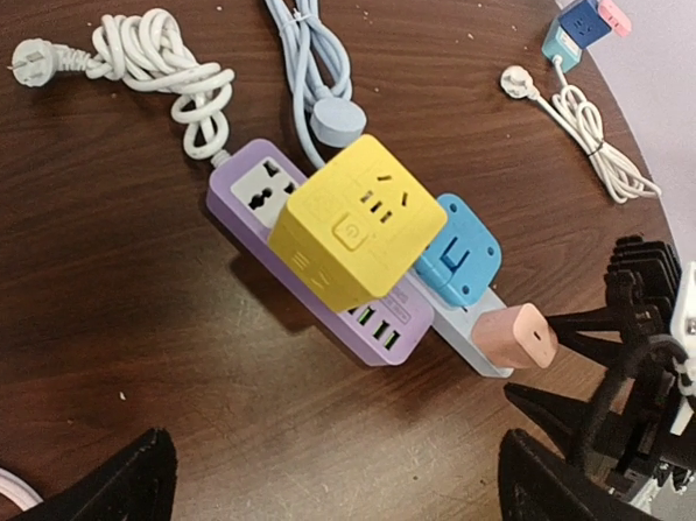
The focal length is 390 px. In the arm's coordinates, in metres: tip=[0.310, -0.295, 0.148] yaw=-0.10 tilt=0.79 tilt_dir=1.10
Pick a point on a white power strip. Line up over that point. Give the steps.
White power strip: at (454, 323)
Where the gripper would land: (255, 406)
Error right in the picture: about 0.123 m
Error up in the picture: about 0.053 m
Picture right, in the arm's axes = (cos(yaw), sin(yaw)) = (cos(-0.10), sin(-0.10)) = (0.995, -0.100)
Picture up, in the arm's axes = (-sin(yaw), cos(yaw)) = (0.100, 0.995)
Move = error right * picture right + error up * picture up = 0.123 * (0.995, -0.100) + 0.053 * (0.100, 0.995) = (0.128, 0.040) m
Goal = tip + move = (0.310, -0.295) + (0.128, 0.040) = (0.438, -0.255) m
Distance to move = sqrt(0.128^2 + 0.040^2) = 0.134 m
Lined up to begin with (within 0.02 m)? 0.134 >= 0.02, so no
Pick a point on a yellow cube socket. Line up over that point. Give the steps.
Yellow cube socket: at (350, 232)
Where the gripper would land: (255, 406)
Error right in the picture: about 0.023 m
Error up in the picture: about 0.081 m
Picture right, in the arm's axes = (cos(yaw), sin(yaw)) = (cos(-0.10), sin(-0.10)) = (0.995, -0.100)
Picture up, in the arm's axes = (-sin(yaw), cos(yaw)) = (0.100, 0.995)
Move = error right * picture right + error up * picture up = 0.023 * (0.995, -0.100) + 0.081 * (0.100, 0.995) = (0.031, 0.078) m
Goal = tip + move = (0.310, -0.295) + (0.031, 0.078) = (0.341, -0.217) m
Distance to move = sqrt(0.031^2 + 0.078^2) = 0.084 m
Lined up to begin with (within 0.02 m)? 0.084 >= 0.02, so no
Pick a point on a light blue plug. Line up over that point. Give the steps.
Light blue plug: at (458, 265)
Where the gripper would land: (255, 406)
Error right in the picture: about 0.118 m
Error up in the picture: about 0.088 m
Picture right, in the arm's axes = (cos(yaw), sin(yaw)) = (cos(-0.10), sin(-0.10)) = (0.995, -0.100)
Picture up, in the arm's axes = (-sin(yaw), cos(yaw)) = (0.100, 0.995)
Move = error right * picture right + error up * picture up = 0.118 * (0.995, -0.100) + 0.088 * (0.100, 0.995) = (0.126, 0.076) m
Goal = tip + move = (0.310, -0.295) + (0.126, 0.076) = (0.436, -0.219) m
Distance to move = sqrt(0.126^2 + 0.076^2) = 0.147 m
Lined up to begin with (within 0.02 m)? 0.147 >= 0.02, so no
